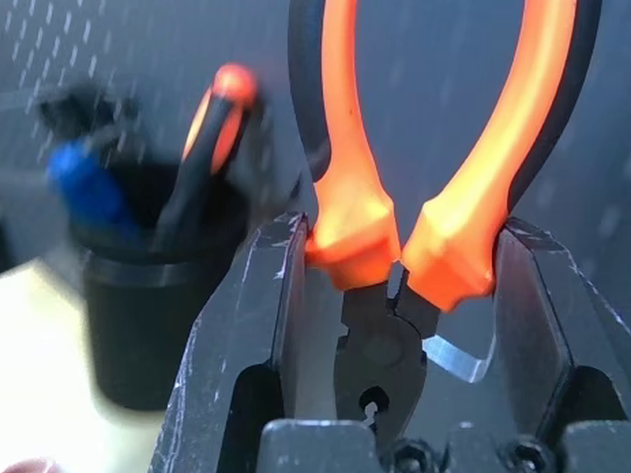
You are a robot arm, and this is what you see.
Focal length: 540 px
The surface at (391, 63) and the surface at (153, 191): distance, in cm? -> about 14 cm
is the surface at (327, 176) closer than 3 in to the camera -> no
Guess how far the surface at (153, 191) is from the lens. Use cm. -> about 29 cm
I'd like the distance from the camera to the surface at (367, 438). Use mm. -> about 56 mm
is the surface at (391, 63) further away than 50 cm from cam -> no
